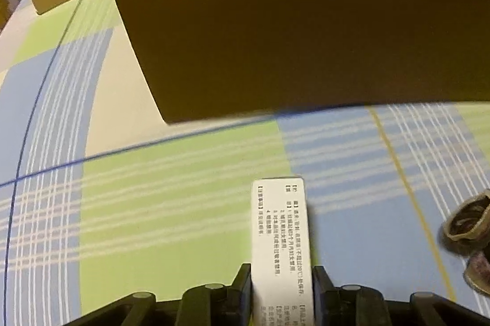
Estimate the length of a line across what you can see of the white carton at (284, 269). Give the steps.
Actual size ≈ 2.5 cm
Endpoints: (251, 272), (311, 268)
Size in pixels = √((311 − 251)² + (272 − 268)²) = 60 px
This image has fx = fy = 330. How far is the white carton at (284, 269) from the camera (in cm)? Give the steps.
Distance = focal length × actual size / size in pixels = 330 × 2.5 / 60 = 13.8 cm
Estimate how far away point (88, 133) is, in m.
0.224
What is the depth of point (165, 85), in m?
0.190
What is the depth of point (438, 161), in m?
0.217
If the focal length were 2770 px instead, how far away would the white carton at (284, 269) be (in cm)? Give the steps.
Distance = focal length × actual size / size in pixels = 2770 × 2.5 / 60 = 115.4 cm
